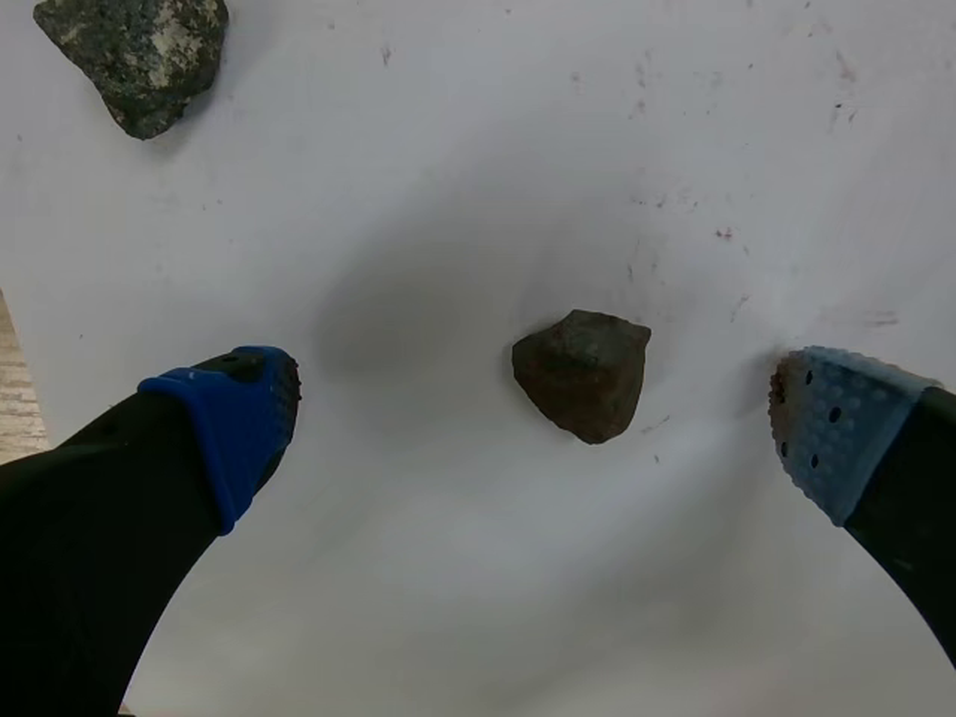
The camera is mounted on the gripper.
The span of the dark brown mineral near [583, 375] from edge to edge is 2.4 cm.
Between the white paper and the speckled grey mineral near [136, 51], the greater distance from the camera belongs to the white paper.
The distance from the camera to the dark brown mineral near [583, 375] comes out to 10.0 cm.
